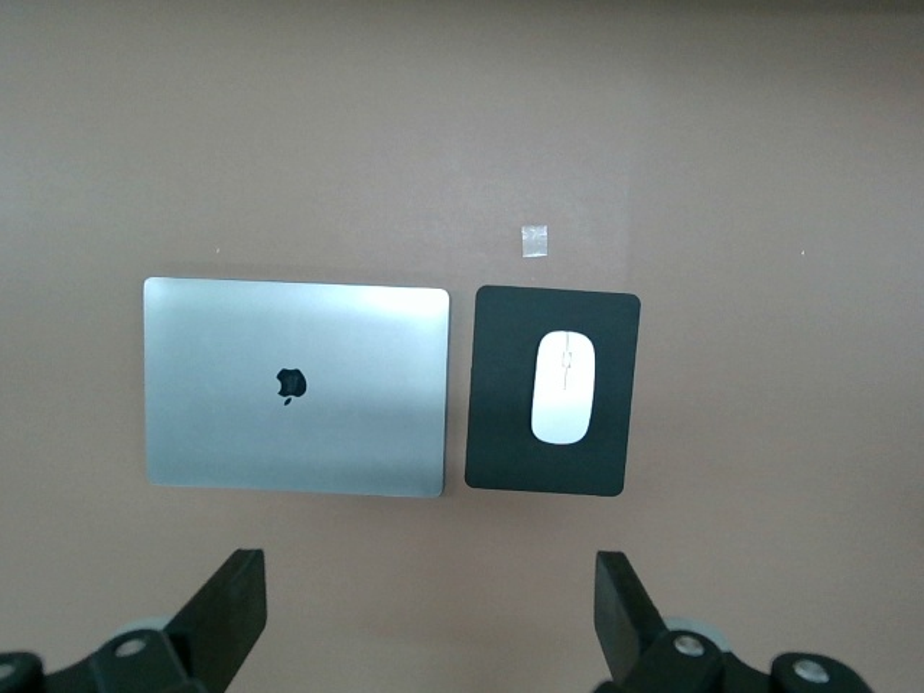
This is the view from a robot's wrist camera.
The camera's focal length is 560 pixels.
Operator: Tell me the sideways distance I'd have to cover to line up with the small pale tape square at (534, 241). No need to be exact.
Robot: right: 77 millimetres
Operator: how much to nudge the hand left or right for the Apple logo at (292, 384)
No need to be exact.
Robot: left: 164 millimetres
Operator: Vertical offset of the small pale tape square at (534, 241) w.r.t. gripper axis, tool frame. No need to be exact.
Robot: up: 137 millimetres
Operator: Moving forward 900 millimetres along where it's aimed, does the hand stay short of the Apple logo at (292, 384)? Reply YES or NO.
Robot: NO
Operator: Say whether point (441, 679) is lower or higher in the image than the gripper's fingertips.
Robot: lower
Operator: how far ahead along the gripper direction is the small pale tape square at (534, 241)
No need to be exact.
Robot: 400 millimetres
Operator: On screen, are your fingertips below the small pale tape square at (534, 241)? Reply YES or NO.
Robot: YES
